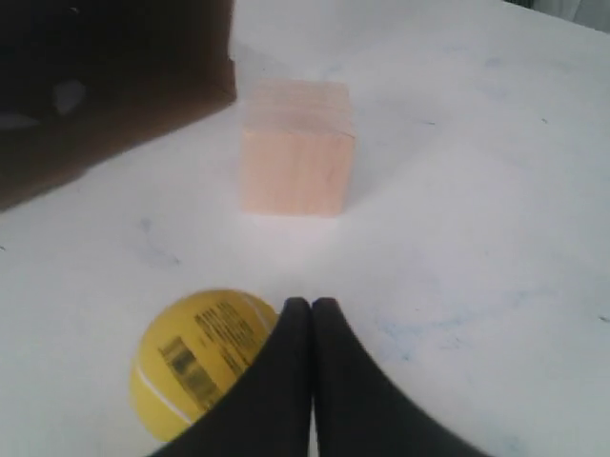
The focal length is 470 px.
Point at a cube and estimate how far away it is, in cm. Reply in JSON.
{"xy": [299, 138], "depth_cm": 23.5}
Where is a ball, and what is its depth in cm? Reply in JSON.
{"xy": [166, 385], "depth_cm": 14.0}
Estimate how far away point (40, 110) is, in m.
0.274
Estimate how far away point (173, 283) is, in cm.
22.7
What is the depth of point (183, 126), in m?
0.322
